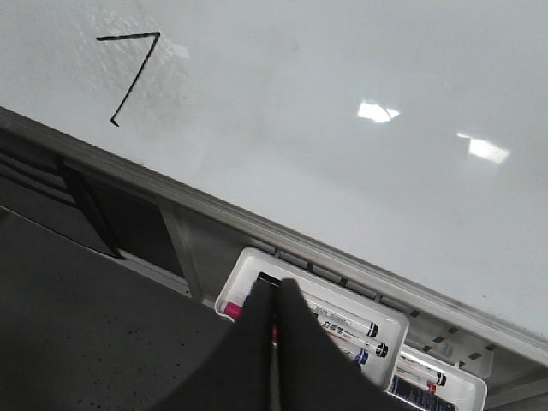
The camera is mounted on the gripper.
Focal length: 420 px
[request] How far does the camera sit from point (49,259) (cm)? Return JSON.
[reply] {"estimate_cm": 125.8}
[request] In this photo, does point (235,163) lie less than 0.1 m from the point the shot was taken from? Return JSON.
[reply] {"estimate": false}
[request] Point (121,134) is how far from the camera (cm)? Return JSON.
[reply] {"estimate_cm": 37.4}
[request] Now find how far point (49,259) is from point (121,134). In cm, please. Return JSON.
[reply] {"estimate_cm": 106.3}
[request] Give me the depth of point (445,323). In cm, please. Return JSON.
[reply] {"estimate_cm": 31.8}
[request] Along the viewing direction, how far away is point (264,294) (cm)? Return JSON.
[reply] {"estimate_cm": 10.1}
